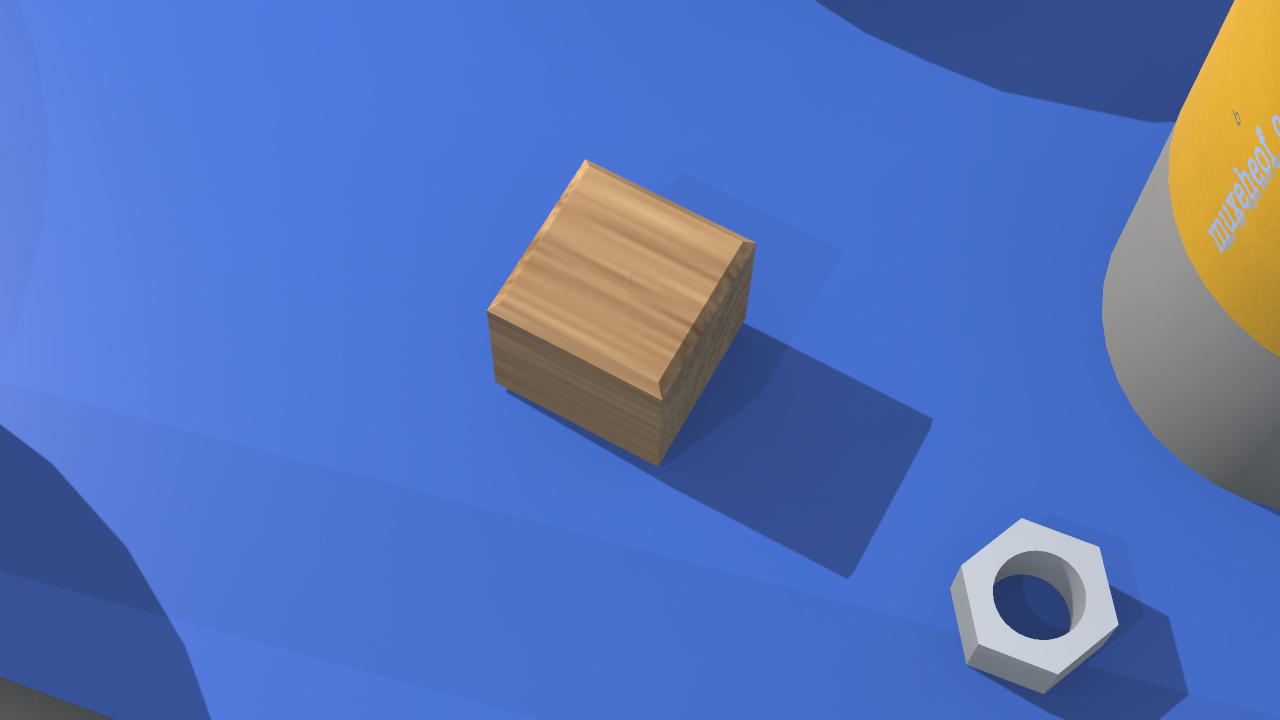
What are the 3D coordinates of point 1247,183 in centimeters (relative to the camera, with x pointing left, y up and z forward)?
(-7.2, 2.1, 24.3)

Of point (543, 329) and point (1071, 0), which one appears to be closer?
point (543, 329)

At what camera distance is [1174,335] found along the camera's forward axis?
277mm

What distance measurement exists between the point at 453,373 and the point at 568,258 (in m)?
0.032

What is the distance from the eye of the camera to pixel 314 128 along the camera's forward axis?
317 millimetres

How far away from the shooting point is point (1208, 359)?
0.272 meters

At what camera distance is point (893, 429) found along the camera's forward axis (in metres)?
0.297

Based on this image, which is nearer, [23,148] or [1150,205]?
[1150,205]

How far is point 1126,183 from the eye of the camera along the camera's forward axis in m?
0.315

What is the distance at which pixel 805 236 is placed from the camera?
0.310 meters

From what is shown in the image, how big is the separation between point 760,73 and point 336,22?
0.068m

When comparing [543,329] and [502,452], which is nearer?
[543,329]

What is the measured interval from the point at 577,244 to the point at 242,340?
0.056 m

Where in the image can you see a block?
(620,311)

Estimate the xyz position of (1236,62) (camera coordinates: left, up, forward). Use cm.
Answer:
(-7.0, 3.5, 24.0)

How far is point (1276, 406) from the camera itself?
268mm

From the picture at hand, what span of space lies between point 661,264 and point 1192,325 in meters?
0.071

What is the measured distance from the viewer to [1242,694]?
0.925 feet
